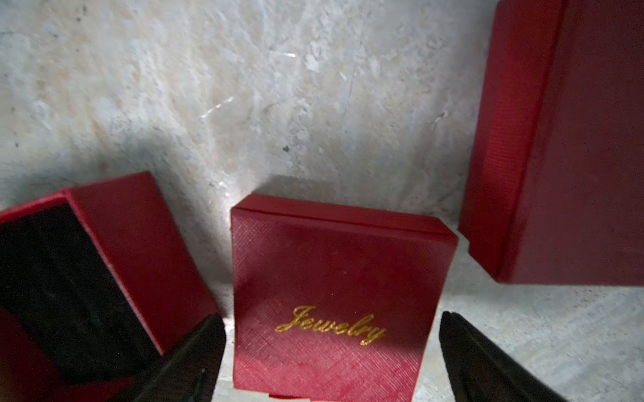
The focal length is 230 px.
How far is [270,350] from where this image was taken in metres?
0.10

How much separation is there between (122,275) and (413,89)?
0.394ft

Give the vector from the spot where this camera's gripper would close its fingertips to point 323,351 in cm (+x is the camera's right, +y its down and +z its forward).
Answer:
(-0.3, 1.0, 0.0)

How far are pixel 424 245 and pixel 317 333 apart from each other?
0.05 meters

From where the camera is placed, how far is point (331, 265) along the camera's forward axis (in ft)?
0.28

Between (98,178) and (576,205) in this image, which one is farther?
(98,178)

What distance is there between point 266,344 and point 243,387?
27mm

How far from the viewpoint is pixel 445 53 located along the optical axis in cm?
8.3

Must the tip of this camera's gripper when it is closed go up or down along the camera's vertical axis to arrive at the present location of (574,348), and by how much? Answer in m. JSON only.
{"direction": "down", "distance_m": 0.024}

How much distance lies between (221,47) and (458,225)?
0.12 metres

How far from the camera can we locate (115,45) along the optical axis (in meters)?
0.09

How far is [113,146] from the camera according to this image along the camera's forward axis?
0.313 feet

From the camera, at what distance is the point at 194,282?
10.6cm

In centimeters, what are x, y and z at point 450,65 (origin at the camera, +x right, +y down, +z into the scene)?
(4.5, -4.6, 8.4)

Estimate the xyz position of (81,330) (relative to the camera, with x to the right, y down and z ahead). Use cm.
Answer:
(-11.0, 5.5, 10.1)

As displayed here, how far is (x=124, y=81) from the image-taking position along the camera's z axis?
8.8 centimetres

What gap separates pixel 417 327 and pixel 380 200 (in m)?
0.05

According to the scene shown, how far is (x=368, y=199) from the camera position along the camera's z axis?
99 millimetres

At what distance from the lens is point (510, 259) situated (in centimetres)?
6.9

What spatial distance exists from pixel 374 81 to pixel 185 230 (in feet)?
0.34

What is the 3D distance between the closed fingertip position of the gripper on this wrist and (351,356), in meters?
0.01

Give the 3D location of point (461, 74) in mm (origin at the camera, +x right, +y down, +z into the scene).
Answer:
(50, -43, 85)

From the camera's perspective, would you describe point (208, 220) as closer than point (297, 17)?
No

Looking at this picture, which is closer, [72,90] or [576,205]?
[576,205]

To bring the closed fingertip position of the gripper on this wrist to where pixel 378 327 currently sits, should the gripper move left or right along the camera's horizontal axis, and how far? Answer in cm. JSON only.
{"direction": "right", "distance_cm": 2.0}
